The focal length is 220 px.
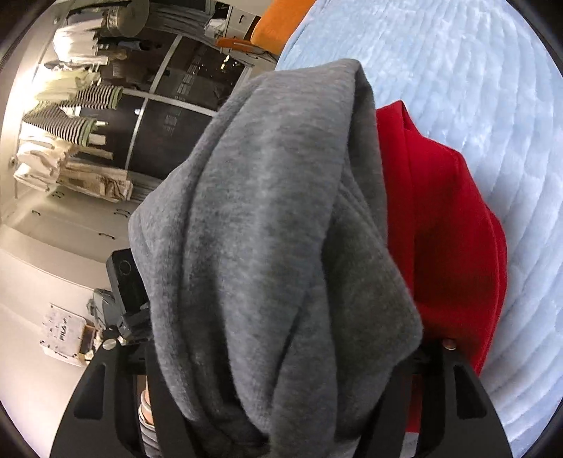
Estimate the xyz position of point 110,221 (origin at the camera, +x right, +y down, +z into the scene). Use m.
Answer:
(-1.612, -0.122, 1.565)

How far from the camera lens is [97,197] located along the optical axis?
4.960 feet

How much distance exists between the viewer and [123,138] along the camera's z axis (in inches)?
70.28

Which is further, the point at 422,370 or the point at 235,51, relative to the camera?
the point at 235,51

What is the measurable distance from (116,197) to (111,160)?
0.574 meters

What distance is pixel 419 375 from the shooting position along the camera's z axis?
0.197ft

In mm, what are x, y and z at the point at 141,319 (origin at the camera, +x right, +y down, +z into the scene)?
(-128, 78, 157)

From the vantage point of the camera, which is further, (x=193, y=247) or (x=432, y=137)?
(x=432, y=137)

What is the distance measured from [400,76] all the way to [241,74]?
245.9 cm

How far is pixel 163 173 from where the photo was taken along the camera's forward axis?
2.180 meters

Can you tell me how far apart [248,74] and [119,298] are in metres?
2.463

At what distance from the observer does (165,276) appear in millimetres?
46

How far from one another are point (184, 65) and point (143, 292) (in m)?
2.562

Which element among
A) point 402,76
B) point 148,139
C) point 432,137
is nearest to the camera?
point 432,137

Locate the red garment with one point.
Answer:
(447,226)

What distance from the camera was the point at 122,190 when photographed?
5.365ft

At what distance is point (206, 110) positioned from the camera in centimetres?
199.6

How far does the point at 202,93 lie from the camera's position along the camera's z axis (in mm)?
1907
